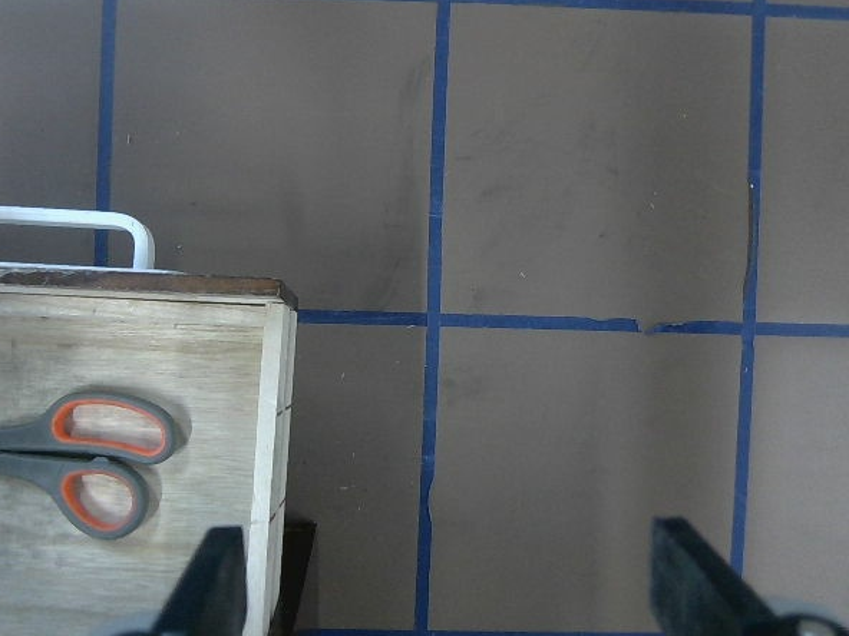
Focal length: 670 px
Right now, the handle located at (98,217) is 28 centimeters from the gripper tips.
